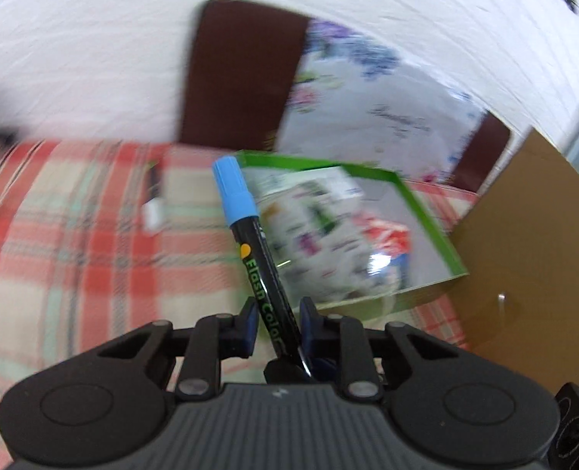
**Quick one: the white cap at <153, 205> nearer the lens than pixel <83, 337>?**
no

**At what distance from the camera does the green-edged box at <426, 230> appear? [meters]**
Depth: 0.39 m.

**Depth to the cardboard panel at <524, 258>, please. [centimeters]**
It's roughly 27 cm from the lens.

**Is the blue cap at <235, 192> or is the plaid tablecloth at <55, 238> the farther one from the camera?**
The plaid tablecloth, by depth.

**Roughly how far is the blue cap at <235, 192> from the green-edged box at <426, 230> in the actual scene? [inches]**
approx 13 in

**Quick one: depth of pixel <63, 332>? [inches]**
7 in from the camera.

